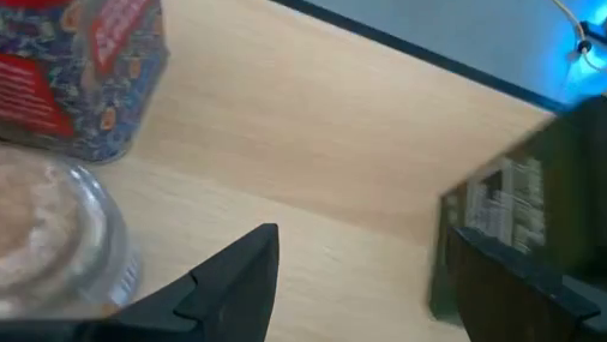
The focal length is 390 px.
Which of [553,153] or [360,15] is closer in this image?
[553,153]

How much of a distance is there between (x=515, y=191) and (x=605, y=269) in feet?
0.138

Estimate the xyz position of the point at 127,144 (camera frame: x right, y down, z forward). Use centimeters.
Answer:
(-6.6, -1.0, 15.0)

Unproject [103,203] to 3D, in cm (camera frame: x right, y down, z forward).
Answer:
(-4.5, 0.7, 9.2)

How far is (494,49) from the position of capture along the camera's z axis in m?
1.740

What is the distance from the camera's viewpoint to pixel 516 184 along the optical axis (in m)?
0.122

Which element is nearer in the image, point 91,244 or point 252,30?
point 91,244

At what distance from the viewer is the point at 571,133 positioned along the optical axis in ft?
0.349

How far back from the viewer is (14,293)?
7.9 centimetres

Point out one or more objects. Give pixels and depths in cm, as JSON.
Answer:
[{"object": "blurred green jar", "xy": [604, 217], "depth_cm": 8.6}, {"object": "red-lidded jar", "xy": [60, 47], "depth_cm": 9.6}]

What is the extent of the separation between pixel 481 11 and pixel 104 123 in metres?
2.096

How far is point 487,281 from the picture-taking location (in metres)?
0.082

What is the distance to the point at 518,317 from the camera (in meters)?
0.071

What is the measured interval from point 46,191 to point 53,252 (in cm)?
1.3

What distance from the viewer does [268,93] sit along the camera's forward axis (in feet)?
0.582

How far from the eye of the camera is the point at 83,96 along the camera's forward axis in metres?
0.113

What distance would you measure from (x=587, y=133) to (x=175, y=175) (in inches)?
5.37

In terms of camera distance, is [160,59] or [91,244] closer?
[91,244]
